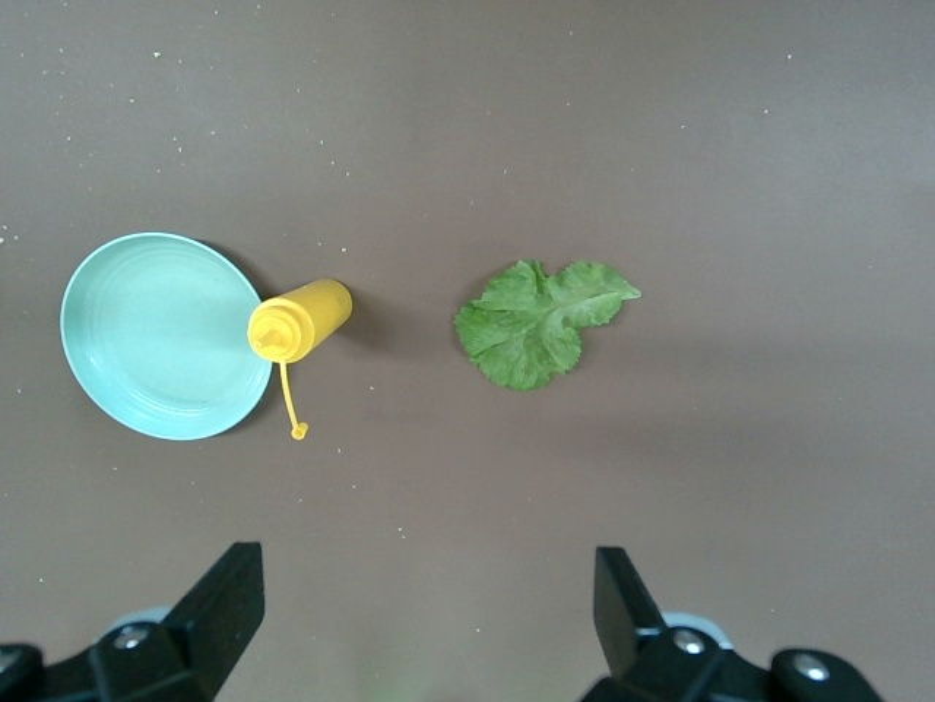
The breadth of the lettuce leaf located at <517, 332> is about 6 in.
